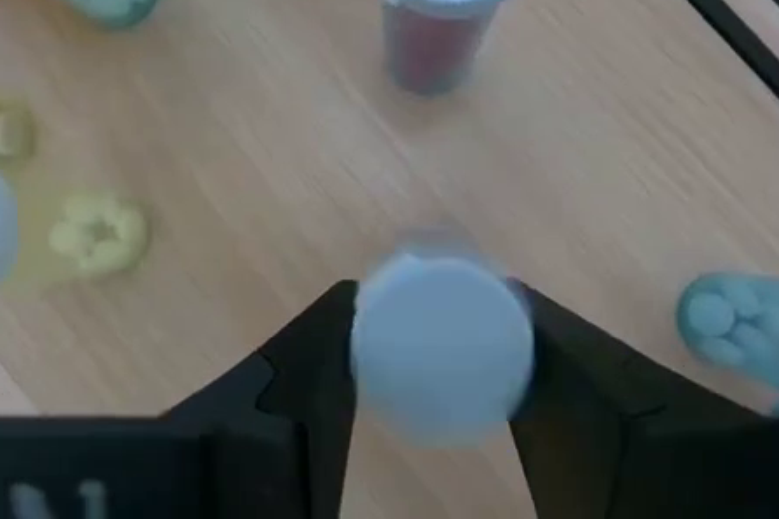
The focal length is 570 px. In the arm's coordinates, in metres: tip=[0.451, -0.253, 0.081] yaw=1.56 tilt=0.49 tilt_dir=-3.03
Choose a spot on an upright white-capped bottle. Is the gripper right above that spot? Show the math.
Upright white-capped bottle: at (441, 343)
Where the gripper would land: (429, 304)
Offset right in the image ≈ 0.001 m
Offset up in the image ≈ -0.005 m
Image right, in the arm's axes = (cos(yaw), sin(yaw)) = (cos(1.56), sin(1.56)) = (0.011, 1.000)
Image up, in the arm's axes = (-sin(yaw), cos(yaw)) = (-1.000, 0.011)
Move = offset right * image right + offset up * image up = 0.001 * (0.011, 1.000) + (-0.005) * (-1.000, 0.011) = (0.005, 0.001) m
Target = tip + move = (0.451, -0.253) + (0.005, 0.001) = (0.456, -0.252) m
Length of the move = sqrt(0.005^2 + 0.001^2) = 0.005 m
Lined up (within 0.02 m)? 0.005 < 0.02, so yes
